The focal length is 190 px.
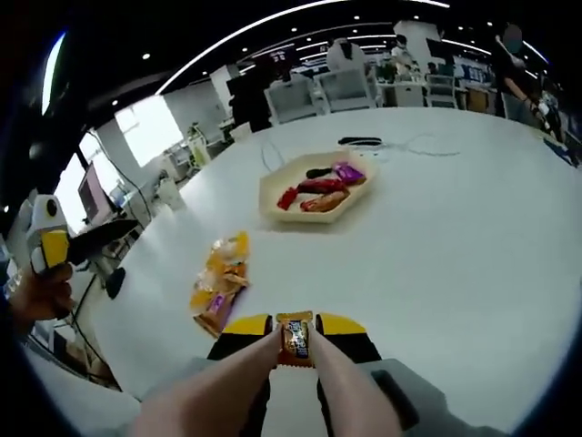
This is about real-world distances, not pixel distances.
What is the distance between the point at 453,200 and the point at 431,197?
3.8 centimetres

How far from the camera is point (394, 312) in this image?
0.151 metres

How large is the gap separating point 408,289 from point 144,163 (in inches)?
205.68

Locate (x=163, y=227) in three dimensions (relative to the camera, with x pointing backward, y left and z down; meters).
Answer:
(-0.472, 0.384, 0.004)

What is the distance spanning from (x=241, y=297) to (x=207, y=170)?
0.665m

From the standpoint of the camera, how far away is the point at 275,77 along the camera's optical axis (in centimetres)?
163.1

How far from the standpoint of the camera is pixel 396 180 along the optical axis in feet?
0.955

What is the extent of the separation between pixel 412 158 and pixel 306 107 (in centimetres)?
163.5

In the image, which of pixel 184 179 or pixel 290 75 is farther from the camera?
pixel 184 179

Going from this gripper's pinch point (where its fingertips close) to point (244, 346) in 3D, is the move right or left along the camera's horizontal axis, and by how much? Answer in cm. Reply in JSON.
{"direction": "left", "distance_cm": 3.2}

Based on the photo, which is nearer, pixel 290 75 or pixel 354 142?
pixel 354 142

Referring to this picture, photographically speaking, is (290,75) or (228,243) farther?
(290,75)

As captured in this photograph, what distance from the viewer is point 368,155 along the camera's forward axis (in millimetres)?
384

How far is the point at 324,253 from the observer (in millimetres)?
233

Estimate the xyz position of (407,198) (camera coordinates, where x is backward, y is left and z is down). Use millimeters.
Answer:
(-252, -172, -40)

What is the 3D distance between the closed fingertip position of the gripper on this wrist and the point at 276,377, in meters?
0.090

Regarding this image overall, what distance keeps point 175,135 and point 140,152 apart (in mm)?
1182

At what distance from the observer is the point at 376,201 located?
270 millimetres

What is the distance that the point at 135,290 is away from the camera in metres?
0.296

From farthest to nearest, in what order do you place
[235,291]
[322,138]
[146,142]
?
[146,142] → [322,138] → [235,291]

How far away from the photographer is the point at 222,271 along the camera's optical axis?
0.250m

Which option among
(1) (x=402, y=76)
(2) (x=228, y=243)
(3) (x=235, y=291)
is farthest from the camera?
(1) (x=402, y=76)

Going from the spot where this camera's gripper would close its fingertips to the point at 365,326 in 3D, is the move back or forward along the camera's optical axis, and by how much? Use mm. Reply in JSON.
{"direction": "forward", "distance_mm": 24}

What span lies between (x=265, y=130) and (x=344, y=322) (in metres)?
1.070

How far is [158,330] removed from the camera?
0.207m

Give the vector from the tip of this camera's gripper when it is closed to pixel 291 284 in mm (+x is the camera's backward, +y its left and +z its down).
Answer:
(-87, 14, 12)

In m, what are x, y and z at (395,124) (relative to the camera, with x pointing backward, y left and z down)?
(-0.510, -0.336, -0.337)
